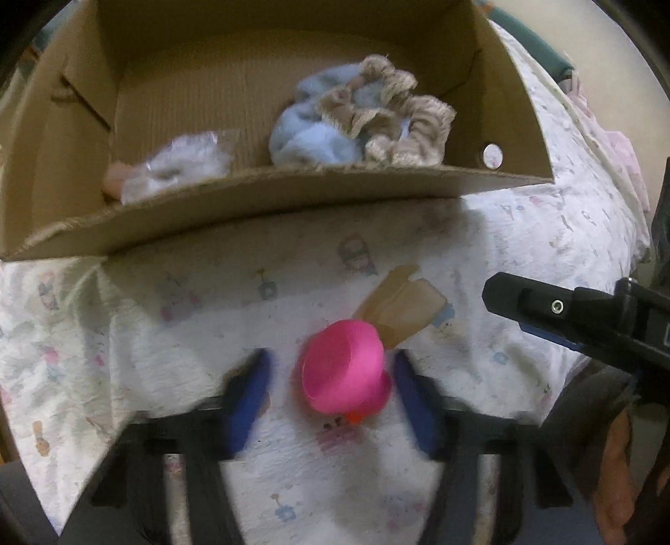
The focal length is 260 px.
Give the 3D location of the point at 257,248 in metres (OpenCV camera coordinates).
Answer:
(-0.041, -0.020, 0.138)

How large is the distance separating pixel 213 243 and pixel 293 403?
0.096 metres

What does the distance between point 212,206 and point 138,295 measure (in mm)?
78

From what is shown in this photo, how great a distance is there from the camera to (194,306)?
0.122 metres

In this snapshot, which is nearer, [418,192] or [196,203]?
[196,203]

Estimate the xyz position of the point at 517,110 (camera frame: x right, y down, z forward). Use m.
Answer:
(0.130, -0.122, 0.113)

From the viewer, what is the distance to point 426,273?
6.16 inches

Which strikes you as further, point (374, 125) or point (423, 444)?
point (374, 125)

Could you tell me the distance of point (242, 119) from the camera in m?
0.139

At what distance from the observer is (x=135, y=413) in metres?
0.094

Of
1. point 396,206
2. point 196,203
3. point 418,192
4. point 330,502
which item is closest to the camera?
point 196,203

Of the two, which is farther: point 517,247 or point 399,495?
point 517,247

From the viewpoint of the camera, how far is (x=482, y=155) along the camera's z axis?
0.525 feet

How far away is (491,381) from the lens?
13.9 cm

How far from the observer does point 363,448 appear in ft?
0.395

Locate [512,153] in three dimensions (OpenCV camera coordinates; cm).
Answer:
(13.0, -9.4, 13.4)

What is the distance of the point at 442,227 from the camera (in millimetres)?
171

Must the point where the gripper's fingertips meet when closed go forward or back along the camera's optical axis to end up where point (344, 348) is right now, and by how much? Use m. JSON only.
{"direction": "back", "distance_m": 0.023}

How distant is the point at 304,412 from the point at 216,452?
68 millimetres

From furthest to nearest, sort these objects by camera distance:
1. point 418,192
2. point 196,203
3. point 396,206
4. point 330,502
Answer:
1. point 396,206
2. point 418,192
3. point 330,502
4. point 196,203

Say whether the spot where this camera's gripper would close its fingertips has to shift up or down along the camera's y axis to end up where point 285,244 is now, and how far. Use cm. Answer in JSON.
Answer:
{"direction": "up", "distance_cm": 5.8}

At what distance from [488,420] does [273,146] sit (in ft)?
0.540

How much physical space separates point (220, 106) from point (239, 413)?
0.182m

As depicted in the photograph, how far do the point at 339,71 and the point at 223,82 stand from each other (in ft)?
0.278

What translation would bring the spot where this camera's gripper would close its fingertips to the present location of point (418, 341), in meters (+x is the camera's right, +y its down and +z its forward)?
(0.051, -0.002, 0.013)

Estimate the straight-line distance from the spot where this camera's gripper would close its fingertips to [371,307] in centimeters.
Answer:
3.2

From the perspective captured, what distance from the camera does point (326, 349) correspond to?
116mm
